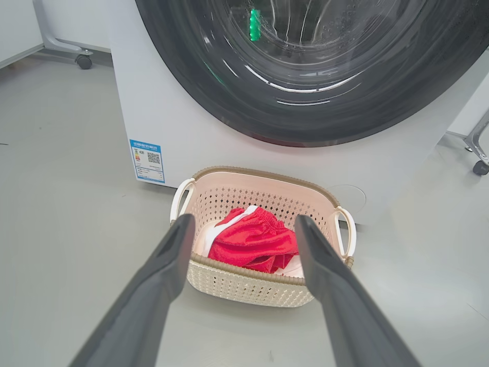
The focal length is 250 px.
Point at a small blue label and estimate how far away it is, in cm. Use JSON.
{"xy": [147, 152], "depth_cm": 51.4}
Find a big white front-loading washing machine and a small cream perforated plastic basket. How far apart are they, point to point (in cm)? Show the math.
Big white front-loading washing machine: at (312, 90), depth ≈ 36.5 cm
Small cream perforated plastic basket: at (222, 279), depth ≈ 35.6 cm
Offset in the image plane ≈ 30.3 cm
Depth offset = 36.5 - 35.6 = 0.9 cm
Distance = √(offset in the image plane² + depth offset²) = √(30.3² + 0.9²) = 30.3 cm
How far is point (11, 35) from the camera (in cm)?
78.1
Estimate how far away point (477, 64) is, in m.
0.319
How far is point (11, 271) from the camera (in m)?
0.348
